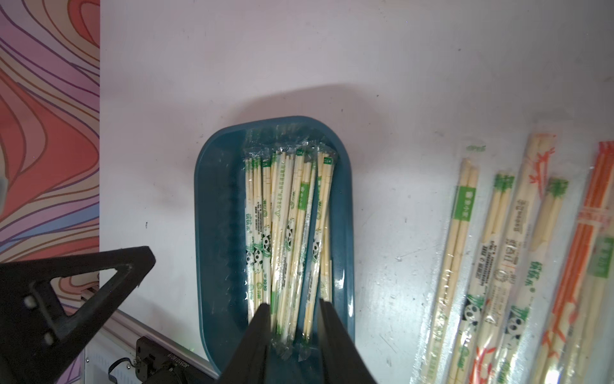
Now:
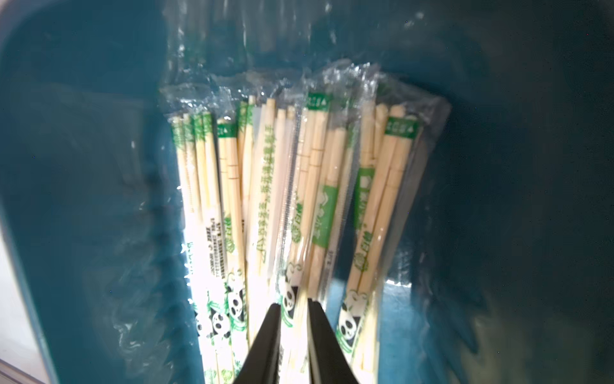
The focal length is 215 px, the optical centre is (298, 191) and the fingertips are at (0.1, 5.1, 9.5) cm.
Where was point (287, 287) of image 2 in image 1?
[288, 231]
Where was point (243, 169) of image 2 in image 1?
[272, 179]
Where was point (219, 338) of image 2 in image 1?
[257, 264]
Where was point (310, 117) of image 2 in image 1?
[297, 158]
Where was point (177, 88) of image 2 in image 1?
[248, 149]
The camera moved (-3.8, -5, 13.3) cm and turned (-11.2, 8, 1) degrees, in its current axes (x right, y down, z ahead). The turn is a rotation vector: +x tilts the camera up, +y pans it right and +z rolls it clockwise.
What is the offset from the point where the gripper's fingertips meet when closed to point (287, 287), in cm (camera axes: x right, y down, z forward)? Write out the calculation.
Match in image 1: (288, 231)
Lens distortion: small
Corrected for the turn = (288, 231) rotated by (11.2, -8, -1) degrees = (258, 189)
Shift in y = 189 - 287 = -98 px
Pixels from centre = 189 - 191 = -2 px
Depth = (focal length * move down - pixels from centre * move ahead) / shift = (215 * (-5) - (-2) * 13.3) / (-98) = (-1075 - (-26.6)) / (-98) = -1048.4 / (-98) = 10.7 cm
Right of the camera ≈ -0.5 cm
Down from the camera ≈ 4.5 cm
From the fingertips = (right, down, depth) - fingertips = (-0.5, 4.5, 10.7) - (0.1, 5.1, 9.5) = (-0.6, -0.6, 1.2) cm
Between the fingers? maybe
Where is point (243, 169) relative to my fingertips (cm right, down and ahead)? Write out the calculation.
Match in image 1: (272, 179)
Lens distortion: small
Corrected for the turn = (272, 179) rotated by (11.2, -8, -1) degrees = (239, 136)
Shift in y = 136 - 169 = -33 px
Pixels from centre = 136 - 191 = -55 px
Depth = (focal length * move down - pixels from centre * move ahead) / shift = (215 * (-5) - (-55) * 13.3) / (-33) = (-1075 - (-731.5)) / (-33) = -343.5 / (-33) = 10.4 cm
Right of the camera = (x - centre x) * depth / focal length = (243 - 298) * 10.4 / 215 = -2.7 cm
Down from the camera = (y - centre y) * depth / focal length = (169 - 191) * 10.4 / 215 = -1.1 cm
From the fingertips = (right, down, depth) - fingertips = (-2.7, -1.1, 10.4) - (0.1, 5.1, 9.5) = (-2.8, -6.2, 0.9) cm
Between the fingers? no
